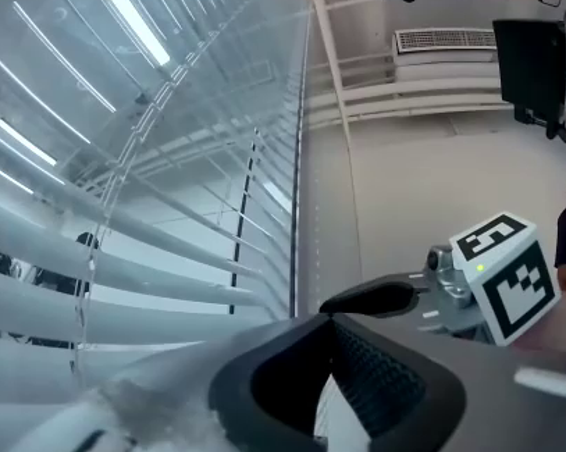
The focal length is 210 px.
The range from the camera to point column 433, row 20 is 3ft.
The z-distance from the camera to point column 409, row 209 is 5ft.
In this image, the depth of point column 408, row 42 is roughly 3ft.
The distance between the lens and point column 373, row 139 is 6ft.
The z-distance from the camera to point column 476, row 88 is 3ft.
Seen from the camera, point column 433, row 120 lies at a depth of 5ft.
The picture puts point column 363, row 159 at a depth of 6ft.
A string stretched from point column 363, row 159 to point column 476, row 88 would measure 4ft.
